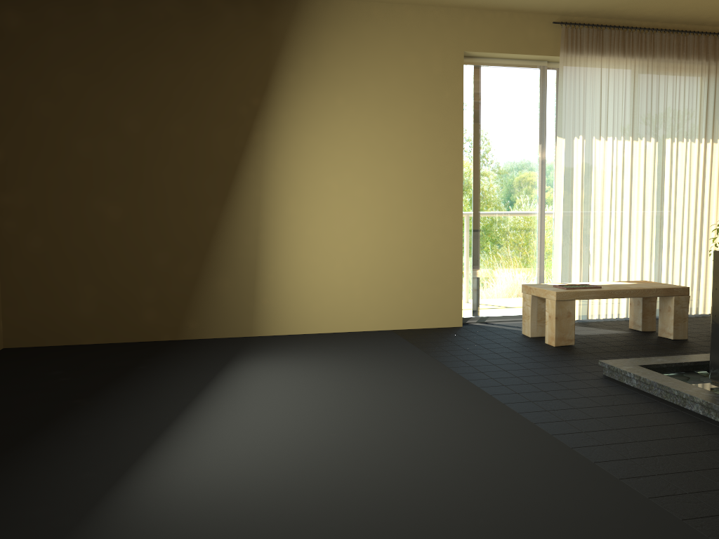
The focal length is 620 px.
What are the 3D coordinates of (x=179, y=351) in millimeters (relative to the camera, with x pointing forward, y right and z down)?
(4418, -1278, 648)

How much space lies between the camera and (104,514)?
198cm

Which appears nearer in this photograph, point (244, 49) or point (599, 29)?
point (244, 49)

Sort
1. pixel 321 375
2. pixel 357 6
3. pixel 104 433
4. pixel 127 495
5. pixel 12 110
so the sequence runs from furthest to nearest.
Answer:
pixel 357 6
pixel 12 110
pixel 321 375
pixel 104 433
pixel 127 495

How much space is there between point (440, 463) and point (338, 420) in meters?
0.66

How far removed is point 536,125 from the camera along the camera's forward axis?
5.54 m

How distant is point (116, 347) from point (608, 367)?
3.37 m

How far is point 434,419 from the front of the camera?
2900 millimetres

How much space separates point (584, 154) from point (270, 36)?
284 cm

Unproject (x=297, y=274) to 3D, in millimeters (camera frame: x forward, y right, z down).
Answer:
(4990, -498, 113)

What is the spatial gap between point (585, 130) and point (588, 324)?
5.53 ft

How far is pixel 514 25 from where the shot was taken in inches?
207

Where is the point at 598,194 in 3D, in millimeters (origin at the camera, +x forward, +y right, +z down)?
(5480, 2104, -575)

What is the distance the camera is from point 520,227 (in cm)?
558

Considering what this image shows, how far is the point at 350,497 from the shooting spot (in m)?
2.09

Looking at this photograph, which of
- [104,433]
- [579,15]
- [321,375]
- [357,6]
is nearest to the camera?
[104,433]

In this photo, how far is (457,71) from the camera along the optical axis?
17.0 ft

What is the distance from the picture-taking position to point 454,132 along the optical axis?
17.1 ft

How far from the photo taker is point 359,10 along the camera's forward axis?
496 cm

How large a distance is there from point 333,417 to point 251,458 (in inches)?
22.6

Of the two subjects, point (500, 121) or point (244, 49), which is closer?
point (244, 49)

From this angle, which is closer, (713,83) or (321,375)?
(321,375)

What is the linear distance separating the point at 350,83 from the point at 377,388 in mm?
2640
